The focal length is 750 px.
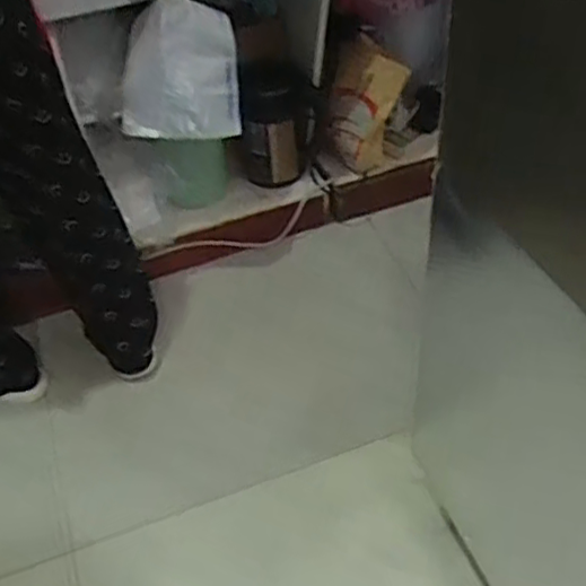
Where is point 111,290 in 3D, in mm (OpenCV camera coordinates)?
(-339, -4, 1412)

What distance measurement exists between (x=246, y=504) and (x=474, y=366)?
600 millimetres

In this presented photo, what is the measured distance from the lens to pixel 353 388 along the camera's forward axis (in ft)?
4.910

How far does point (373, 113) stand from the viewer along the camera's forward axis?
69.41 inches

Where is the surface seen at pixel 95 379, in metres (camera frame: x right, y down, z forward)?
(-0.398, 0.175, 1.533)

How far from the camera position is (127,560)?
1255 mm

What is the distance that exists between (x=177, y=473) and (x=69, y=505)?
216 millimetres

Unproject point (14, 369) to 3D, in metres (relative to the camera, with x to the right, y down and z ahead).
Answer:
(-0.537, 0.148, 1.468)

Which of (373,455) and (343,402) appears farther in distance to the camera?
(343,402)

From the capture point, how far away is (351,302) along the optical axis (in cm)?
153.0

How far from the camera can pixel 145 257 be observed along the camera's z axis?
1737 mm

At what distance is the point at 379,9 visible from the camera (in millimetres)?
1943

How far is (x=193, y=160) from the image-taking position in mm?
1615

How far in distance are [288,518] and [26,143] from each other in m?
0.756

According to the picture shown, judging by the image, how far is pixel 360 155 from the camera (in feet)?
5.994

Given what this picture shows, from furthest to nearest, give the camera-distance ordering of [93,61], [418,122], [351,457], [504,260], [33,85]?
[418,122]
[93,61]
[351,457]
[33,85]
[504,260]

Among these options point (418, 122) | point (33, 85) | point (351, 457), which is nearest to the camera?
point (33, 85)

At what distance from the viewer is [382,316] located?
1559 millimetres

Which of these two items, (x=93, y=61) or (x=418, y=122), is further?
(x=418, y=122)

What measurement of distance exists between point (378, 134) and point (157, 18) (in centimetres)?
66.6

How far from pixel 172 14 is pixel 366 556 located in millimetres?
995

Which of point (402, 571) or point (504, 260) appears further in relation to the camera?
point (402, 571)

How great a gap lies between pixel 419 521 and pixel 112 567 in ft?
1.697
